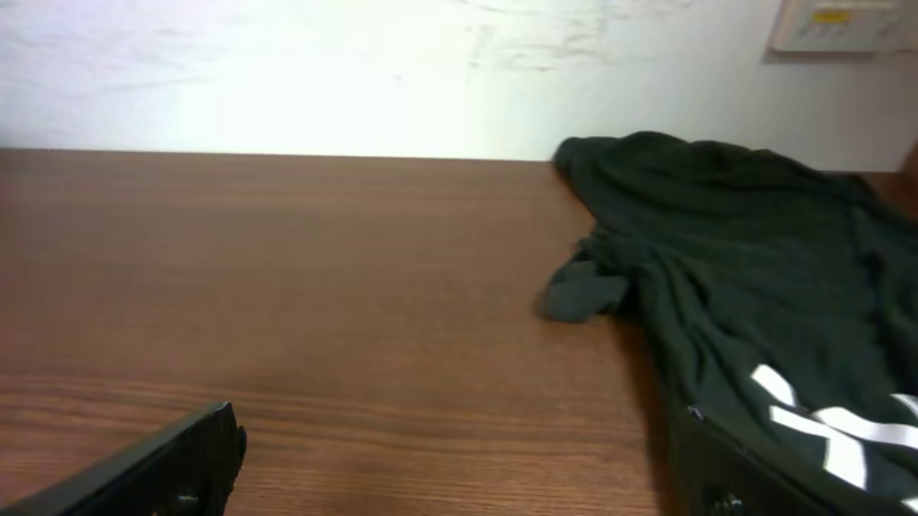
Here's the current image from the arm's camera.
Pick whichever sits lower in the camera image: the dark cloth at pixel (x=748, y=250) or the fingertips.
the fingertips
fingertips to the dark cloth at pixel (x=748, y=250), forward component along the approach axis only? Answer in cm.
29.7 cm
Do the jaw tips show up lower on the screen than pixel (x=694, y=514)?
no
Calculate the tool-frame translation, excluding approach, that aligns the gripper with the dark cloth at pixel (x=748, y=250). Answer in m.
right: 0.252 m; down: 0.090 m
